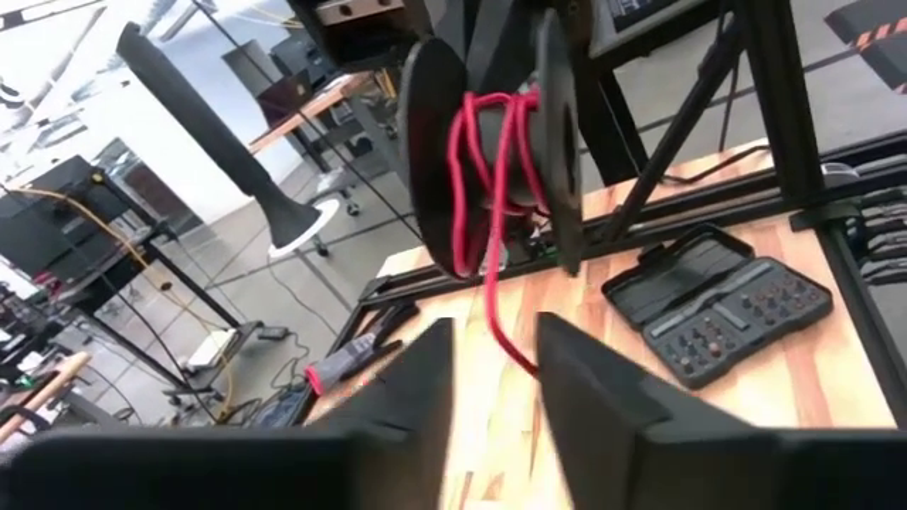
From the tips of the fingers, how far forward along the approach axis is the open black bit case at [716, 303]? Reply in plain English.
Around 33.4 cm forward.
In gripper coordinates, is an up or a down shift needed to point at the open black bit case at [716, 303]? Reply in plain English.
You'd move down.
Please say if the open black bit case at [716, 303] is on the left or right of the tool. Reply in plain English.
Pretty sure it's right.
